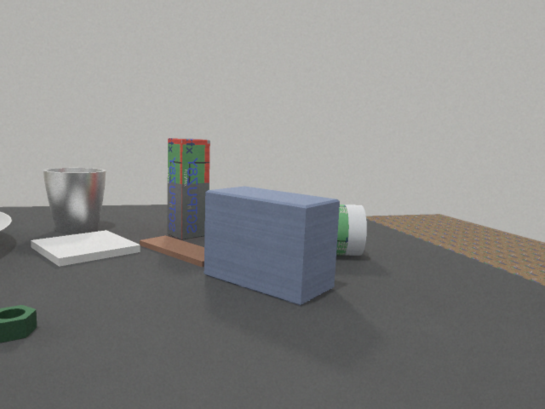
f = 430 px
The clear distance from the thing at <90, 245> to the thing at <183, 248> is 10 millimetres.
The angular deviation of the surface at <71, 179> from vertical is 4 deg.
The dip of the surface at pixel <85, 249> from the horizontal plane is 1 deg.
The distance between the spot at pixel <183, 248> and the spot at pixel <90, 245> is 75 millimetres.
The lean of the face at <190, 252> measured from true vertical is 88 deg.
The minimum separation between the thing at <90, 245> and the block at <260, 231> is 82 millimetres.
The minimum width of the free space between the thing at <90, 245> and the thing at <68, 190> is 22 millimetres.
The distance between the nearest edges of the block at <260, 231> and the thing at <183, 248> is 14 millimetres.
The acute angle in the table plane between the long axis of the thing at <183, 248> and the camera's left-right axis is 40 deg.
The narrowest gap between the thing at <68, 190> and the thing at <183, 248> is 70 millimetres.
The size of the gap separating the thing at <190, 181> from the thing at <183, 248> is 12 millimetres.
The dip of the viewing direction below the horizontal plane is 9 deg.
